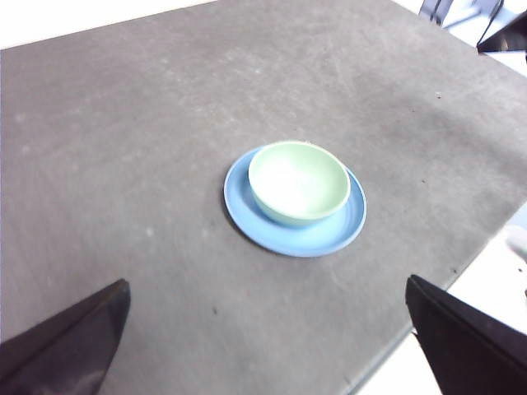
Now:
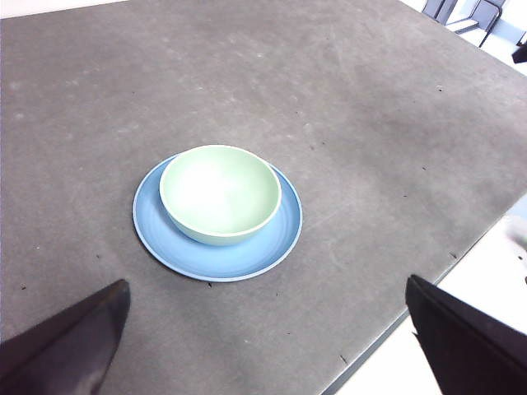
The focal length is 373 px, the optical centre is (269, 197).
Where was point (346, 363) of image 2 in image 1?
[349, 385]
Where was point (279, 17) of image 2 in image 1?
[276, 29]
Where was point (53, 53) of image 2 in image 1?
[55, 81]
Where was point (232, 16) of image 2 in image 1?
[229, 32]
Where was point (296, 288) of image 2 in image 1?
[299, 312]
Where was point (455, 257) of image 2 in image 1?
[456, 273]
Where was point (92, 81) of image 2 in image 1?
[95, 109]
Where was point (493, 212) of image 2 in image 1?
[493, 224]
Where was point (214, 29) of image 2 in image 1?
[212, 46]
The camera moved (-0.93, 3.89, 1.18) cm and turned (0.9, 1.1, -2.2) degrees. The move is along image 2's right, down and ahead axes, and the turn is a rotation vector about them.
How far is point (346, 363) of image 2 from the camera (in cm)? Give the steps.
Match in image 1: (349, 385)
Lens distortion: small
Without the rotation = (349, 385) rotated by (-0.9, -1.1, 2.2) degrees = (335, 395)
Disparity in y = 395 - 363 = 32 px
Pixels from centre = 395 - 197 = 198 px
Depth = (focal length * move down - pixels from centre * move ahead) / disparity = (373 * 3.89 - 198 * 1.18) / 32 = (1450.97 - 233.64) / 32 = 1217.33 / 32 = 38.0 cm
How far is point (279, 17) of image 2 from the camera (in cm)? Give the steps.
Match in image 1: (276, 29)
Lens distortion: small
Without the rotation = (276, 29) rotated by (-0.9, -1.1, 2.2) degrees = (275, 36)
Disparity in y = 36 - 17 = 19 px
Pixels from centre = 36 - 197 = -161 px
Depth = (focal length * move down - pixels from centre * move ahead) / disparity = (373 * 3.89 - (-161) * 1.18) / 19 = (1450.97 - (-189.98)) / 19 = 1640.95 / 19 = 86.4 cm
